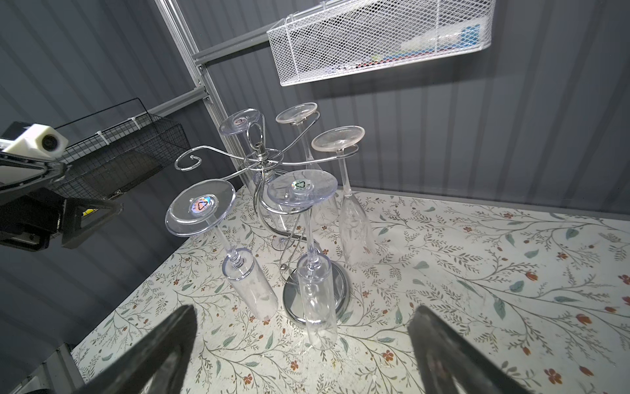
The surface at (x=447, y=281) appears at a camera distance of 42.9cm.
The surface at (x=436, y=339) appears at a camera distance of 8.1cm.
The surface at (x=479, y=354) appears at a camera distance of 6.9cm.
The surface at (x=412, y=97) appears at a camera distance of 51.5cm.
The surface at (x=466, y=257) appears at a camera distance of 45.2cm.
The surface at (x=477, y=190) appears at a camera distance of 56.6cm.
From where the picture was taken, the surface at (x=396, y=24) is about 38.2cm away.
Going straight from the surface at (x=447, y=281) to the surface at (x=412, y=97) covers 38.2cm.
